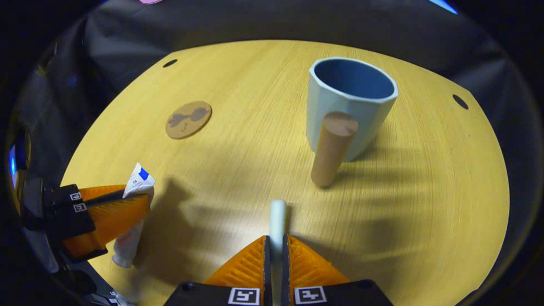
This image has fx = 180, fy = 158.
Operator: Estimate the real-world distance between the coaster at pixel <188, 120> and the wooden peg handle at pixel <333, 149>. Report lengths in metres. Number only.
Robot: 0.232
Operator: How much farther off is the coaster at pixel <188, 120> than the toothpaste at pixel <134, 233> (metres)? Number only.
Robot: 0.126
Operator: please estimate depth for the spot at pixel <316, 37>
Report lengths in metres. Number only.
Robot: 0.411
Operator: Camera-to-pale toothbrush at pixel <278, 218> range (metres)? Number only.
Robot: 0.141
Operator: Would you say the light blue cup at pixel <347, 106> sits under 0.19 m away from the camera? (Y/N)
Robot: Y
